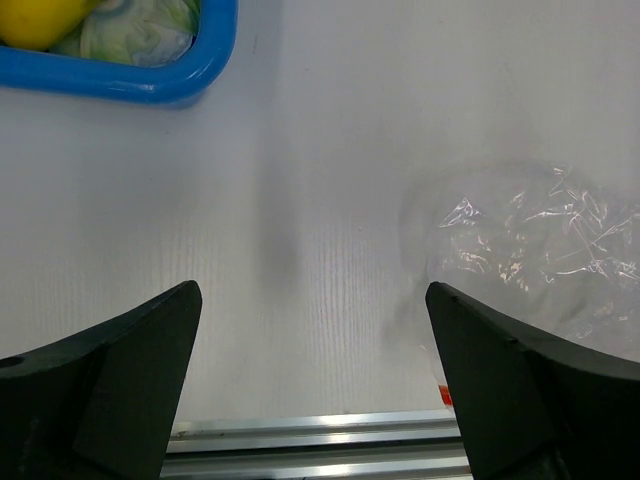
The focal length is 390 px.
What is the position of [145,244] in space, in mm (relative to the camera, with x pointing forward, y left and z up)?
(313, 142, -1)

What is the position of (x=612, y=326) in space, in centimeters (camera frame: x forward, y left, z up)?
(37.9, -28.6, -8.1)

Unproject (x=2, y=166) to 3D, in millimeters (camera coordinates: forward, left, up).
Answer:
(297, 246, 59)

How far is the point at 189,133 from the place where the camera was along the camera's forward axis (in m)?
0.318

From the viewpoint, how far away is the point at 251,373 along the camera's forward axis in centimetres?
32.7

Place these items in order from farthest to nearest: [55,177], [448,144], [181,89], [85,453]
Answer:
[448,144]
[55,177]
[181,89]
[85,453]

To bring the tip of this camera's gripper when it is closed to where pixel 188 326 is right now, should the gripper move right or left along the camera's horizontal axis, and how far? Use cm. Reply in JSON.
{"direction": "left", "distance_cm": 4.5}

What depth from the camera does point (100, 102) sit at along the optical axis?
1.009 feet

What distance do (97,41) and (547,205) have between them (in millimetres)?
385

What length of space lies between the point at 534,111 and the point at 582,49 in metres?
0.081

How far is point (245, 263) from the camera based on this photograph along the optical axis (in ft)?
1.066

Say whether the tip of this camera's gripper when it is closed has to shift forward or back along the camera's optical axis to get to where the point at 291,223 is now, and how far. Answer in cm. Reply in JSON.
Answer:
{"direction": "forward", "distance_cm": 18.1}

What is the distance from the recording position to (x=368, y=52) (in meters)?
0.340

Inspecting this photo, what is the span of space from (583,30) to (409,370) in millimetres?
364

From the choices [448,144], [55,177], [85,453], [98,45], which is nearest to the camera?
[85,453]

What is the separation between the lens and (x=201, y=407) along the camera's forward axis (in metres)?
0.321

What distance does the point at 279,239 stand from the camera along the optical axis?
0.329m

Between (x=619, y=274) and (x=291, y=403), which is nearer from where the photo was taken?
(x=291, y=403)

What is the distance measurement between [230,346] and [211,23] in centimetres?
23.6

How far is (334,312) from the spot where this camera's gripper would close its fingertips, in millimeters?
192

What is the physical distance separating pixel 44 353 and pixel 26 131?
11.74 inches

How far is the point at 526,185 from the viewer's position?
362 millimetres

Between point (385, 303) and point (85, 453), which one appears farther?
point (385, 303)

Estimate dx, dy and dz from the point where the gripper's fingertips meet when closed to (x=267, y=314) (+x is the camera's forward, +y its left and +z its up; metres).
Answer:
(0.179, 0.043, -0.040)

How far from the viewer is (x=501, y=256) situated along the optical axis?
14.15 inches

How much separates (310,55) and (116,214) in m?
0.208

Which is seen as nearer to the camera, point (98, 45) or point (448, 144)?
point (98, 45)
